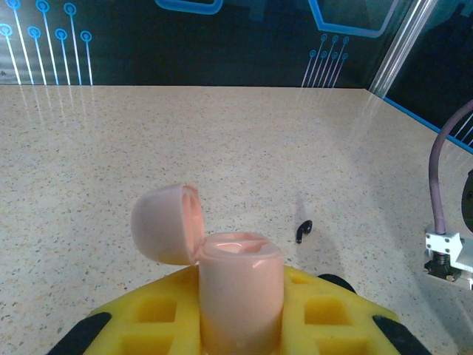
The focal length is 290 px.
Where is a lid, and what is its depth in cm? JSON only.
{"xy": [168, 233], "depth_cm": 6.6}
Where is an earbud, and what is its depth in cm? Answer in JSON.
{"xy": [306, 227], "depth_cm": 34.4}
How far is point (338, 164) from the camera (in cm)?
48.6
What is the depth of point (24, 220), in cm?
28.5
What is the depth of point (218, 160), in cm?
42.8
